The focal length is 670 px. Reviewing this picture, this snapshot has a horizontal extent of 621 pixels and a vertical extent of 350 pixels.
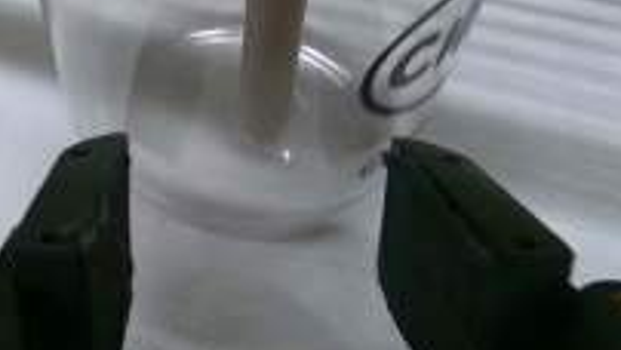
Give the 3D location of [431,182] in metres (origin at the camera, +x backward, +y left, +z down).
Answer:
(-0.086, -0.015, 0.001)

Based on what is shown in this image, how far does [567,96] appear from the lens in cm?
15.8

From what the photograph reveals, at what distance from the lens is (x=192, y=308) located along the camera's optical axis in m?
0.117

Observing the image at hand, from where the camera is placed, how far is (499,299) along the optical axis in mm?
71

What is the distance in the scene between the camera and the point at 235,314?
0.118m

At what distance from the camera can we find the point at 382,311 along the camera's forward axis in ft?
0.401

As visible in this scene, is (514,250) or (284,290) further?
(284,290)

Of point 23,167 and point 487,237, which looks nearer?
point 487,237

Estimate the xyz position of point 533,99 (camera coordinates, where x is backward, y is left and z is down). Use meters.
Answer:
(-0.156, -0.048, -0.017)

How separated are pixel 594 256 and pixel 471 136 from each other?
3.3cm

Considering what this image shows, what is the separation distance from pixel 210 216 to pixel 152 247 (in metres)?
0.013

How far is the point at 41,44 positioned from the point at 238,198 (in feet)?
0.205

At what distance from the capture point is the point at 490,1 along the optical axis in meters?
0.174

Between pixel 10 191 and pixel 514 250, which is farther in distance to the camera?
pixel 10 191

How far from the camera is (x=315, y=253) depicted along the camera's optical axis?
0.416 feet

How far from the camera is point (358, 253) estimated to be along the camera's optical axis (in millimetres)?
128
